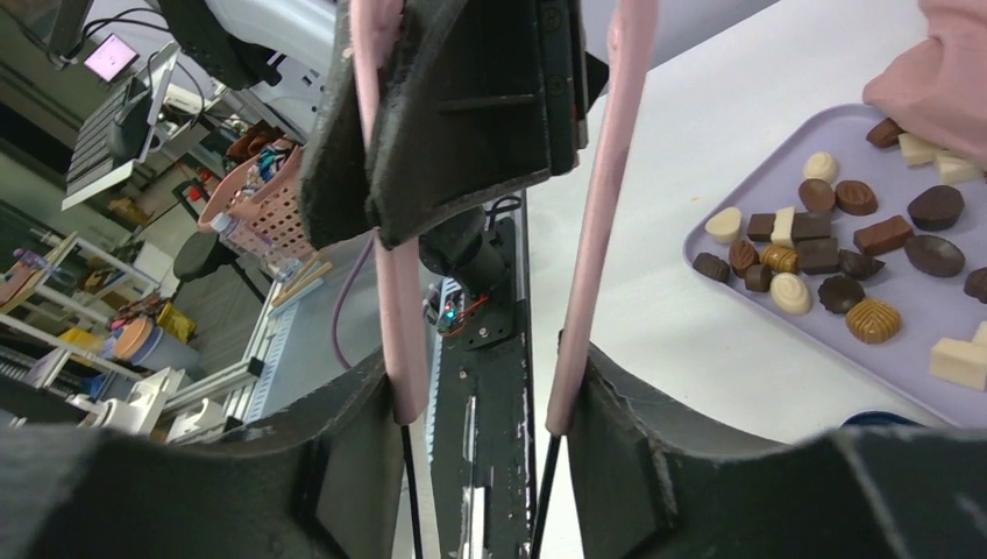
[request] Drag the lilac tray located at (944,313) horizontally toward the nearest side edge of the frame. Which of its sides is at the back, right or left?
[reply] left
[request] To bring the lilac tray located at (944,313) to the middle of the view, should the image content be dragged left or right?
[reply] left
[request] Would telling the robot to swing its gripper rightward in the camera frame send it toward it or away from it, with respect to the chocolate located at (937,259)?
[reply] toward it
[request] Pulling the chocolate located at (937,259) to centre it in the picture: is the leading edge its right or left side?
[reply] left
